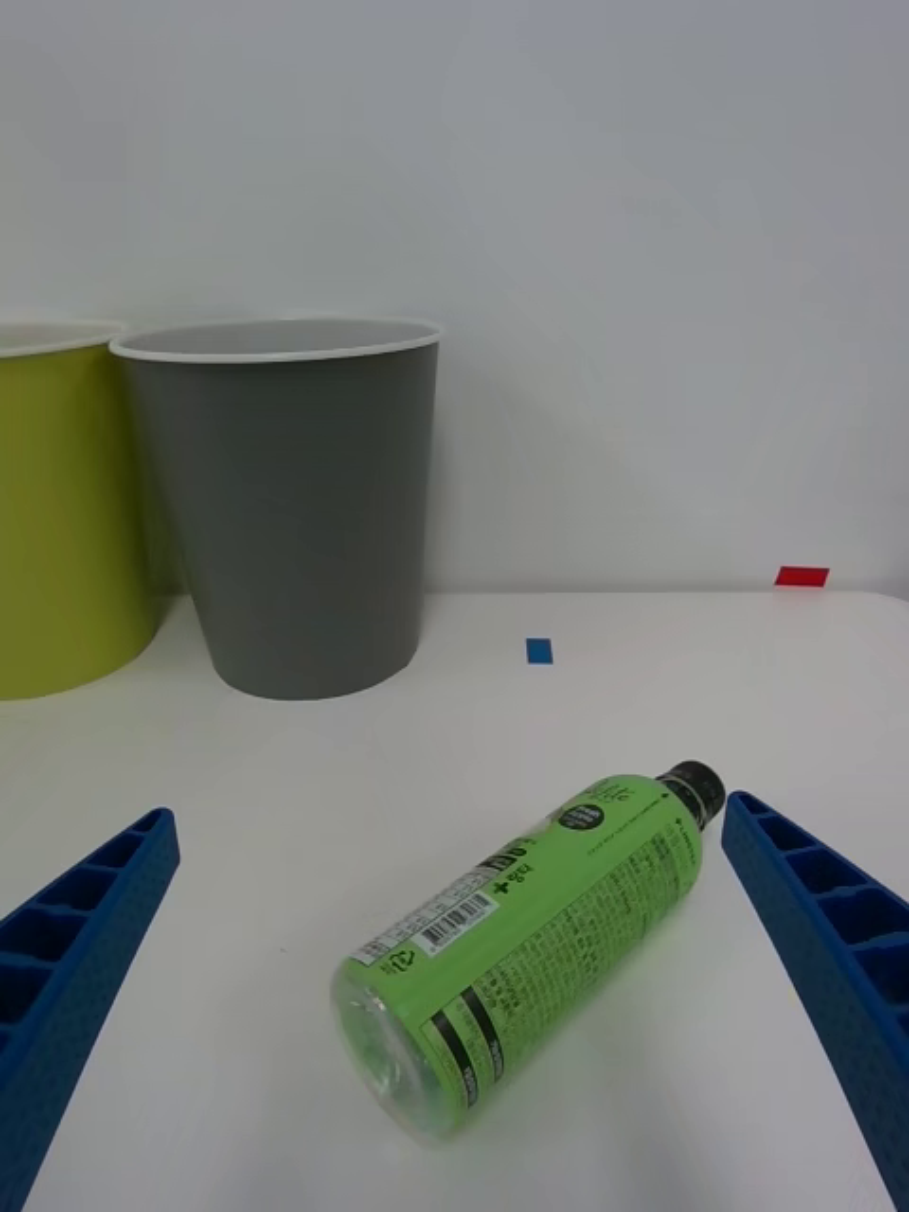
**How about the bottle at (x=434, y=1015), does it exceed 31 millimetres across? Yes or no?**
yes

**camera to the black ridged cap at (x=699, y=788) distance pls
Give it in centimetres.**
36 centimetres, roughly.

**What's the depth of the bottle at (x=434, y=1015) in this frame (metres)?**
The camera is 0.24 metres from the bottle at (x=434, y=1015).

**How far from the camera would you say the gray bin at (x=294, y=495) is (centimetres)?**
It's about 43 centimetres away.

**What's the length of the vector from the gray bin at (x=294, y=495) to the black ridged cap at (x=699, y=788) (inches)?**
About 11 inches, straight-line.

